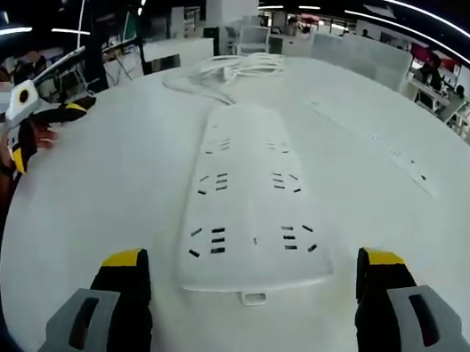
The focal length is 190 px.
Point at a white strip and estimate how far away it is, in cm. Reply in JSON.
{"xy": [255, 212], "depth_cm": 11.5}
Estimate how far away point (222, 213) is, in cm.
11.5
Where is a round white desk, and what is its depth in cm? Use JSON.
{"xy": [101, 190], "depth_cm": 15.7}
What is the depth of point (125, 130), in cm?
24.5
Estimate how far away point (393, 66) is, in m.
0.61
